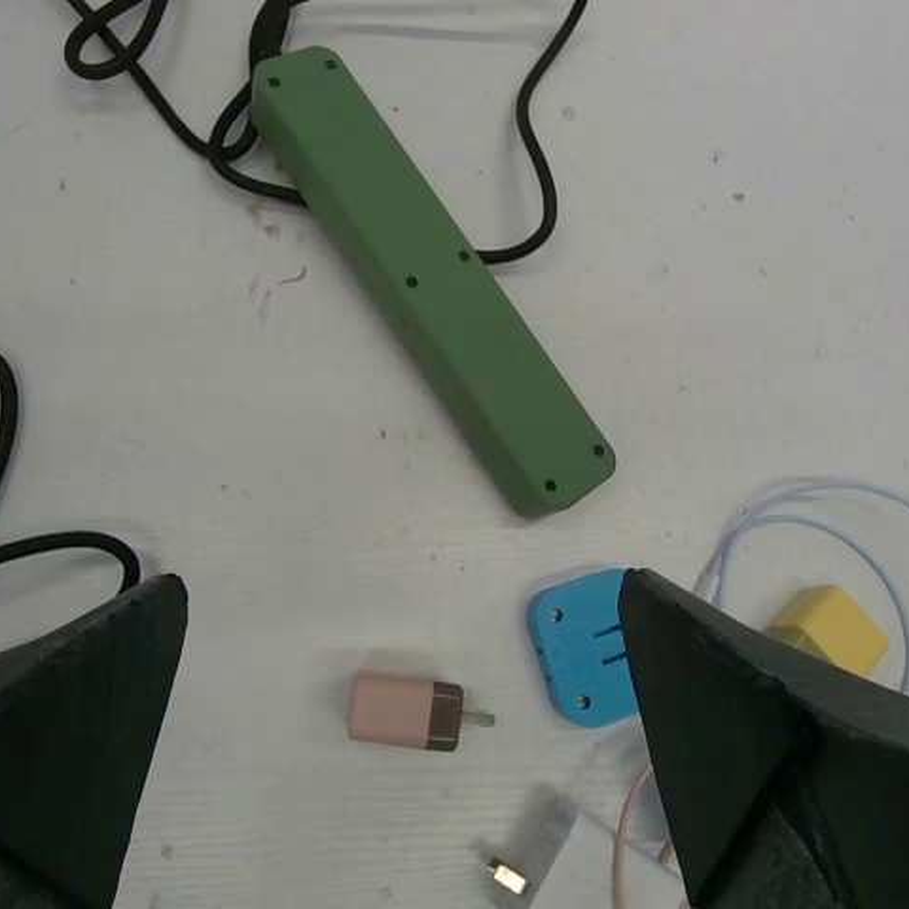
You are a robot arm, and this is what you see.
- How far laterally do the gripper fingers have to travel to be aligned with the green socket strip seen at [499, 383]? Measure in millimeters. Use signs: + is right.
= 33
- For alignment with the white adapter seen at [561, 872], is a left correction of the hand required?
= nope
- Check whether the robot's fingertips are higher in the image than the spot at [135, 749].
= yep
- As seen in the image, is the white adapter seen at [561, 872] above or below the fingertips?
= below
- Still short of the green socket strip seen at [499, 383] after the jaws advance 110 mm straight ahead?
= yep
